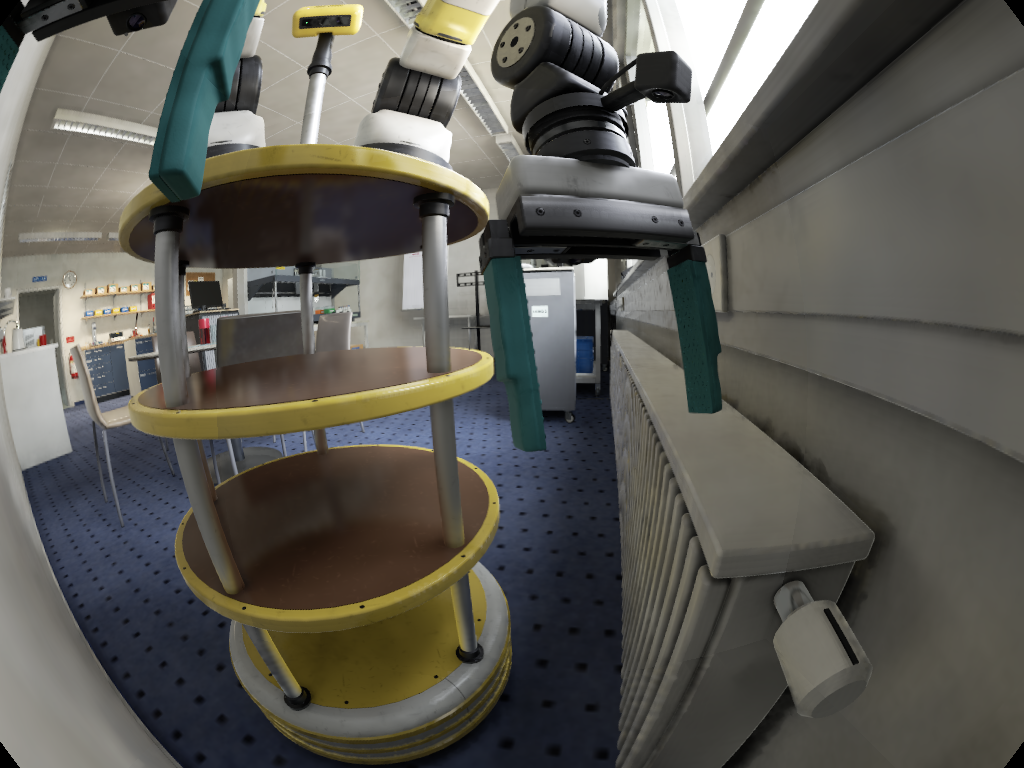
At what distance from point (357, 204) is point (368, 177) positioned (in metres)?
0.088

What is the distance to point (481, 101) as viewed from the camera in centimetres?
237.4

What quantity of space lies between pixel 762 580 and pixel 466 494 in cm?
50.0

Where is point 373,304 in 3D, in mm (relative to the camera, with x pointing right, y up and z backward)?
(-2197, 1261, -5607)

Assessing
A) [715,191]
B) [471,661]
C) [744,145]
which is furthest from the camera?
[471,661]

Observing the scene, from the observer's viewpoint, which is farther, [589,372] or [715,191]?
[589,372]

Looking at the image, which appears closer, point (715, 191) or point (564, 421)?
point (715, 191)

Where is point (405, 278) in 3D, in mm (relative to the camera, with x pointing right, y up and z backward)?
(-1430, 1416, -4782)

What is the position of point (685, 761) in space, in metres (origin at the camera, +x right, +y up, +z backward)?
(0.172, -0.375, -0.208)

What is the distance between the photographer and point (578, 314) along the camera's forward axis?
14.553 feet

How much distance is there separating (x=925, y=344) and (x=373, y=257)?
2.787 feet

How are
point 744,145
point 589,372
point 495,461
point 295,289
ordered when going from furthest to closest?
point 295,289
point 589,372
point 495,461
point 744,145

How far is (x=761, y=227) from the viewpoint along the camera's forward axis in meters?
0.242

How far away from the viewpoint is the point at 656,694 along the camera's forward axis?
0.794 ft

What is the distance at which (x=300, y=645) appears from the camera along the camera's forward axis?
47.9cm

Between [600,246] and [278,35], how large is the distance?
2.622 meters

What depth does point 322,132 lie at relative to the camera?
2.598 metres

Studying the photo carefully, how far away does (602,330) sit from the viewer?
14.454 feet

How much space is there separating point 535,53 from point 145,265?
27.483ft

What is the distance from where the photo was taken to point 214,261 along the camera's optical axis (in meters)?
0.503

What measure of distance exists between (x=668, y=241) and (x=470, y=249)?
5261 millimetres

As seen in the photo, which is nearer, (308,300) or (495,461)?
(308,300)

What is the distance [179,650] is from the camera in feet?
1.666
